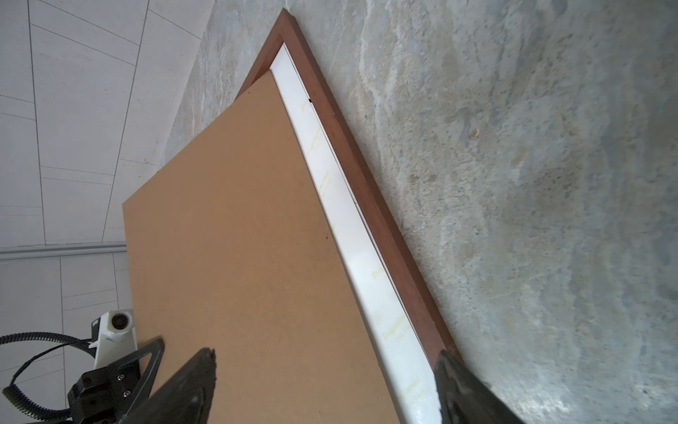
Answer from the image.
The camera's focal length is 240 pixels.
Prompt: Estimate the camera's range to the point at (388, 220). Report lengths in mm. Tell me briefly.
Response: About 181 millimeters from the camera.

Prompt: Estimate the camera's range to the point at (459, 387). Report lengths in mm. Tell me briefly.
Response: About 74 millimeters from the camera.

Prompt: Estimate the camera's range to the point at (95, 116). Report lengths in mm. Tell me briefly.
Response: About 481 millimeters from the camera.

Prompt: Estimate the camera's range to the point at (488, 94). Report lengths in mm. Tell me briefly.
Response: About 144 millimeters from the camera.

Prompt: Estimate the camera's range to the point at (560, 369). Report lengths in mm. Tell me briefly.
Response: About 125 millimeters from the camera.

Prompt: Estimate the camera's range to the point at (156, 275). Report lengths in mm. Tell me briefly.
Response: About 309 millimeters from the camera.

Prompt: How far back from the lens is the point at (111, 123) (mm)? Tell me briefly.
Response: Its depth is about 502 millimeters.

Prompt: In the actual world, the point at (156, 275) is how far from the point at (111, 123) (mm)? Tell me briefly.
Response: Straight line: 404 millimeters.

